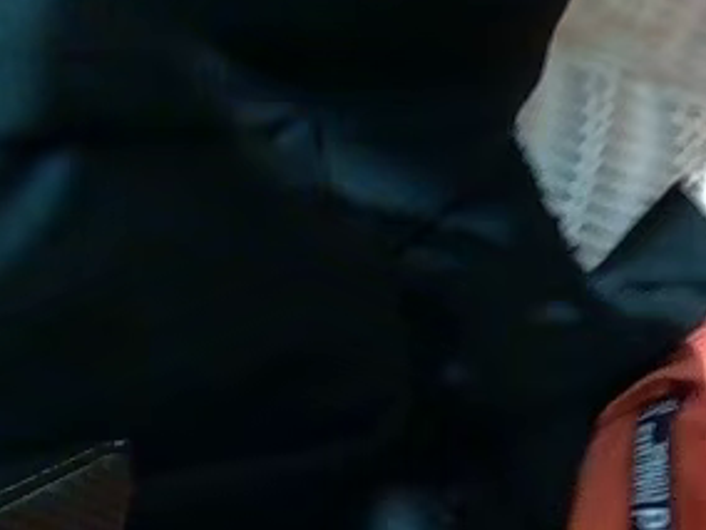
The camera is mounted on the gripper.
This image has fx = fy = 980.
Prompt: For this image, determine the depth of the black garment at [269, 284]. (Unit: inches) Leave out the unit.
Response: 7.0

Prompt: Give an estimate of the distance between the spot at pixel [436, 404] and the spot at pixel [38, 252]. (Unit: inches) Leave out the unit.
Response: 3.1

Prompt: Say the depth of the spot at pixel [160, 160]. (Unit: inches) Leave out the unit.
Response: 6.9

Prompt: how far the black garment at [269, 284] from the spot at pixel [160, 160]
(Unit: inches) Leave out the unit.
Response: 1.1

